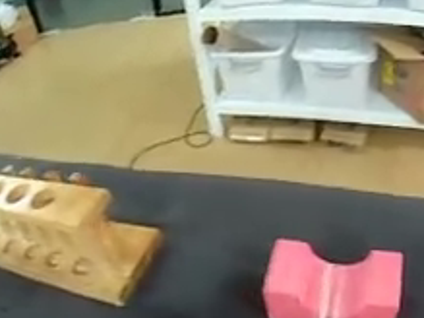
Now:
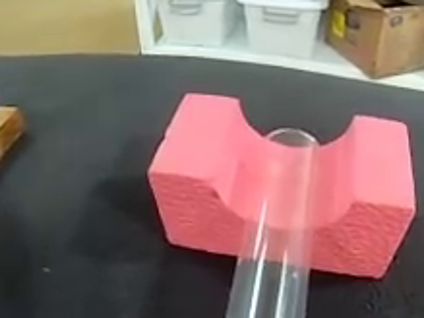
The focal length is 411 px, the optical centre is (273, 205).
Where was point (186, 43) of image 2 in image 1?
[249, 98]
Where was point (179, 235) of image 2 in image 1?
[275, 317]
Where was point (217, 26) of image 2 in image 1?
[276, 81]
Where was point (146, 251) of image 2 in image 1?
out of view
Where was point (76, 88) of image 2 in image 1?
[191, 207]
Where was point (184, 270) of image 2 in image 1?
out of view
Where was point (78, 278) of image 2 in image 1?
out of view
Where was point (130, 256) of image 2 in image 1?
out of view
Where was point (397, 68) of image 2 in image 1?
out of view
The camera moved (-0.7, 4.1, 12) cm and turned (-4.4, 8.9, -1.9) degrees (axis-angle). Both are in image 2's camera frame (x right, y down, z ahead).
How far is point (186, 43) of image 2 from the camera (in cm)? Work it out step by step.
Same point in image 1: (249, 98)
Lens distortion: too large to triangulate
Depth by eye ≈ 145.2 cm
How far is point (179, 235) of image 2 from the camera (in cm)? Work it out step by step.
Same point in image 1: (275, 317)
Lens distortion: small
With the camera's turn undone = (275, 317) rotated by (4.4, -8.9, 1.9) degrees = (208, 284)
Parallax in y = 284 − 235 = 49 px
Pixels from centre = 284 − 205 = 79 px
Depth = (focal length × move down − pixels from centre × move ahead) ÷ parallax = (411 × 4.1 − 79 × 12) ÷ 49 = (1685.1 − 948) ÷ 49 = 737.1 ÷ 49 = 15.0 cm
